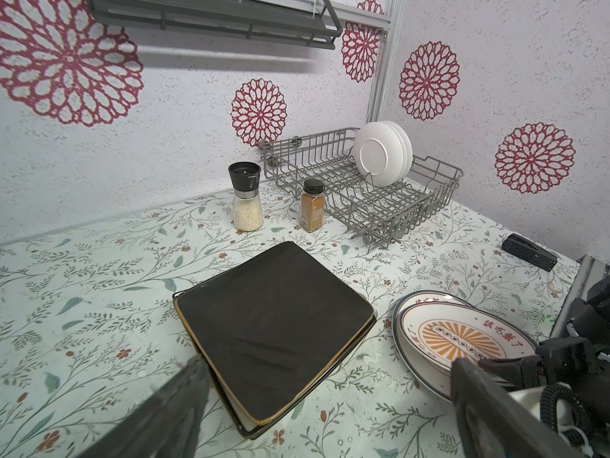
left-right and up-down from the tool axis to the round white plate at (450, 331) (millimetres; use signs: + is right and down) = (187, 229)
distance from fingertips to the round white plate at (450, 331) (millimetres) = 372
